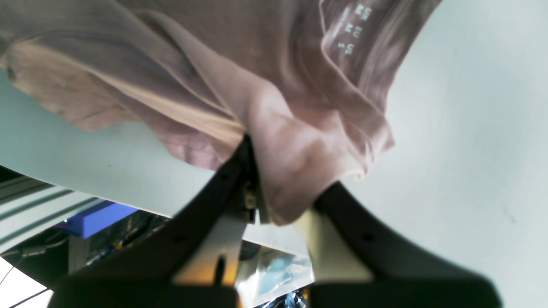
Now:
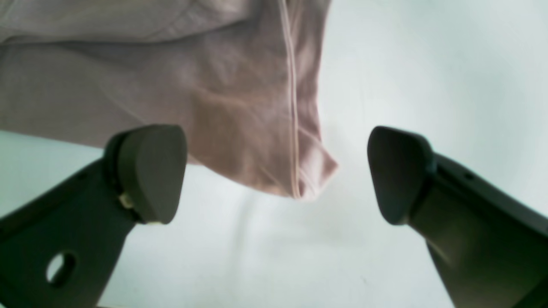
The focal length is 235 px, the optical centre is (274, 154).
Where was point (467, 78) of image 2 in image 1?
[524, 92]
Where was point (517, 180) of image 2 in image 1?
[540, 183]
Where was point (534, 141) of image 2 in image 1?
out of view
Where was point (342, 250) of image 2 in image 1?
[386, 211]
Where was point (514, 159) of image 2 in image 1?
[542, 166]
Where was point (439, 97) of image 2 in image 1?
[499, 103]
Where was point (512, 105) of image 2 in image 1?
out of view
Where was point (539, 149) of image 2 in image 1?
out of view
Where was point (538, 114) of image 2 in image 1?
out of view
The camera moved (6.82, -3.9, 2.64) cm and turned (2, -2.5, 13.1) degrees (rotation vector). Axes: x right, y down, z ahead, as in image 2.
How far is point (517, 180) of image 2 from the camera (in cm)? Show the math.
Same point in image 1: (540, 183)
Lens distortion: too large to triangulate
Depth by eye ≈ 15.9 cm
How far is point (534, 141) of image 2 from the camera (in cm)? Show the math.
Same point in image 1: out of view, so can't triangulate
Depth by eye ≈ 15.6 cm
